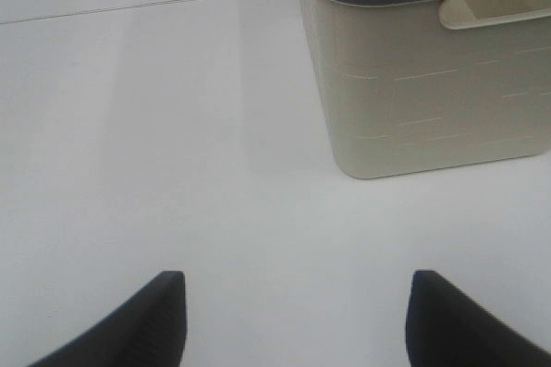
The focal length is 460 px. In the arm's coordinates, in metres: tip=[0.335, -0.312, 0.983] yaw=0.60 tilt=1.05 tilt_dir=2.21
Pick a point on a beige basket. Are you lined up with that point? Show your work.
Beige basket: pixel (444, 80)
Going straight down, the gripper lands: below the image
Error right in the image ≈ 0.106 m
Error up in the image ≈ 0.221 m
Image right, in the arm's axes = (cos(yaw), sin(yaw)) = (cos(0.60), sin(0.60)) = (0.825, 0.565)
Image up, in the arm's axes = (-sin(yaw), cos(yaw)) = (-0.565, 0.825)
Move = error right × image right + error up × image up = 0.106 × (0.825, 0.565) + 0.221 × (-0.565, 0.825) = (-0.037, 0.242) m
Target = tip + move = (0.335, -0.312) + (-0.037, 0.242) = (0.298, -0.070) m
Length of the move = √((-0.037)² + 0.242²) = 0.245 m
Lined up (within 0.02 m)? 0.245 ≥ 0.02, so no
